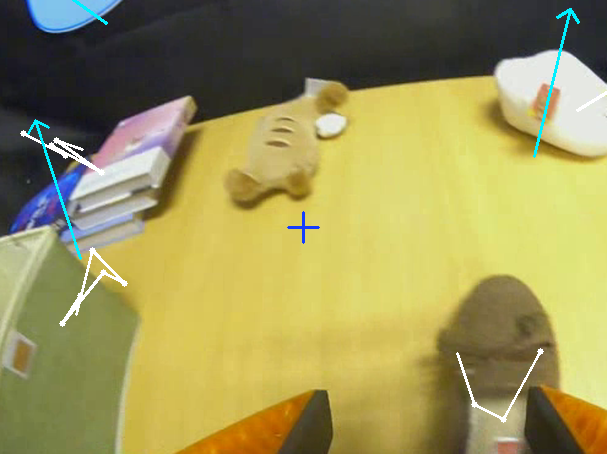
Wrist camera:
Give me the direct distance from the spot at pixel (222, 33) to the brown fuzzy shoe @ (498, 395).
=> ~793 mm
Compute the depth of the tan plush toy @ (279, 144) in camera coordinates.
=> The camera is 520 mm from the tan plush toy @ (279, 144).
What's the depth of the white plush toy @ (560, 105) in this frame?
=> Its depth is about 360 mm.
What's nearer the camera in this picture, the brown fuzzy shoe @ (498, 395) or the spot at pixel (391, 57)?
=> Pretty sure it's the brown fuzzy shoe @ (498, 395).
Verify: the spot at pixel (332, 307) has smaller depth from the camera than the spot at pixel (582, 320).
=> No
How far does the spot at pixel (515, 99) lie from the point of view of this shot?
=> About 422 mm.
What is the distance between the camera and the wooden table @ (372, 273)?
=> It's roughly 397 mm from the lens.
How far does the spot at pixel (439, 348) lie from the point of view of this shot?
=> I'd estimate 273 mm.
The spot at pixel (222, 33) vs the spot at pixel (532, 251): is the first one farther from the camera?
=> Yes
